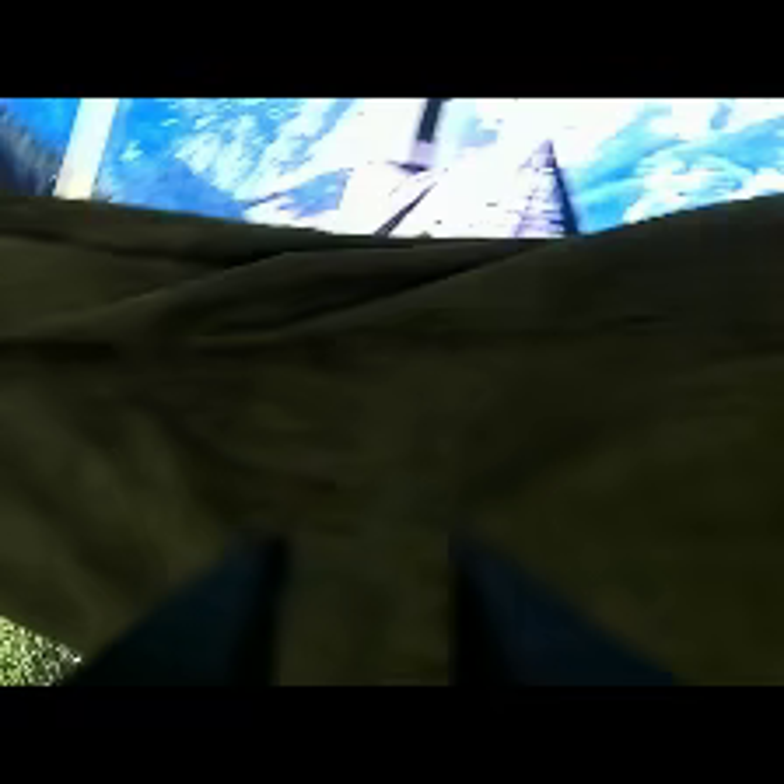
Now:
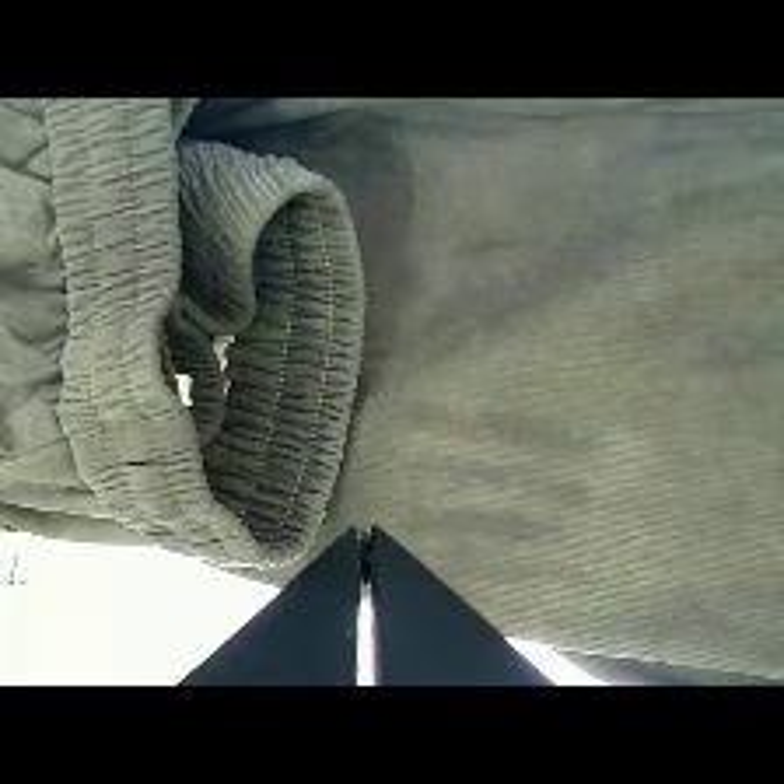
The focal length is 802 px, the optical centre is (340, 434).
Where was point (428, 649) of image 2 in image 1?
on the gripper
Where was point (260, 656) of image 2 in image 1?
on the gripper
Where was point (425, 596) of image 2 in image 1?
on the gripper
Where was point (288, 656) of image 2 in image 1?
on the gripper
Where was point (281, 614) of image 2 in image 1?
on the gripper
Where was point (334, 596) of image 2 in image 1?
on the gripper
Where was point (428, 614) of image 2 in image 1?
on the gripper
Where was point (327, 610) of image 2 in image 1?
on the gripper
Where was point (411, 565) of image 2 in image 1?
on the gripper
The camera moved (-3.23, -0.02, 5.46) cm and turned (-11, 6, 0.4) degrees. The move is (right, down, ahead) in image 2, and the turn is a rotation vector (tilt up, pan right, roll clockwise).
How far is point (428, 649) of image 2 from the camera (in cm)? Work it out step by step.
In image 1: it moves with the camera, so can't triangulate
Depth ≈ 11.1 cm
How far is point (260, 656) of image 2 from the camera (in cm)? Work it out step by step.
In image 1: it moves with the camera, so can't triangulate
Depth ≈ 10.9 cm
